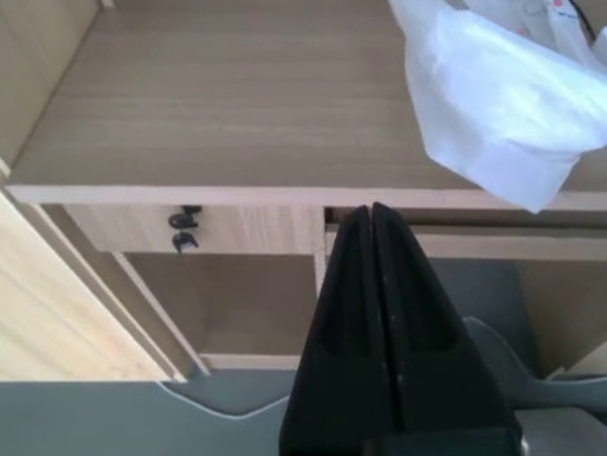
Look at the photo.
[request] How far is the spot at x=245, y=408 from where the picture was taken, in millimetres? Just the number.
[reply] 1010
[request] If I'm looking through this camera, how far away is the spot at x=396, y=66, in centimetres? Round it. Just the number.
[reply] 58
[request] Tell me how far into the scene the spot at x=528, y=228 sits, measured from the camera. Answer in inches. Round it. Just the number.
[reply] 21
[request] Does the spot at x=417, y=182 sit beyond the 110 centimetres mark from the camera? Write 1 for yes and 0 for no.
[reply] 0
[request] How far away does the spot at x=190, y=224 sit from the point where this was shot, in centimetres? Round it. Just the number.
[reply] 51
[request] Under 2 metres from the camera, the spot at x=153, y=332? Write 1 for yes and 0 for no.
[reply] 1
